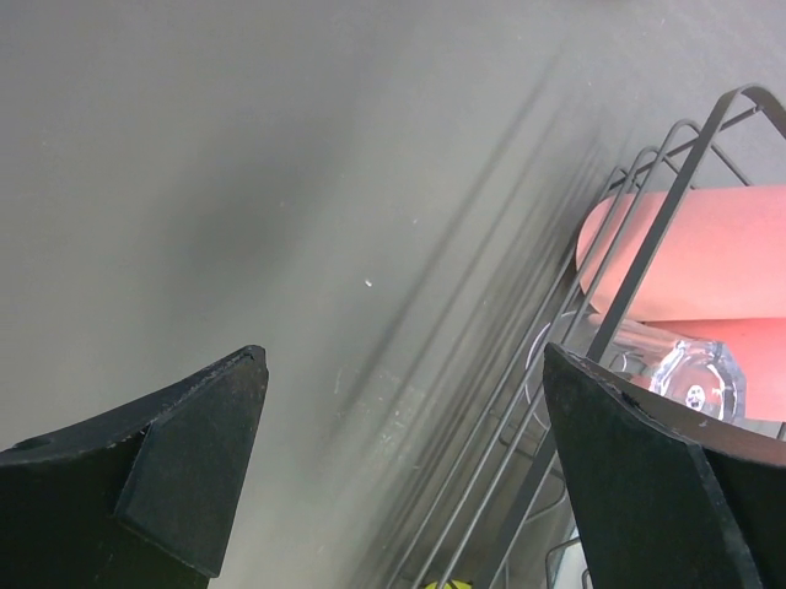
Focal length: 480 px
Identify whether the dish rack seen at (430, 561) is left or right of the gripper in the image.
right
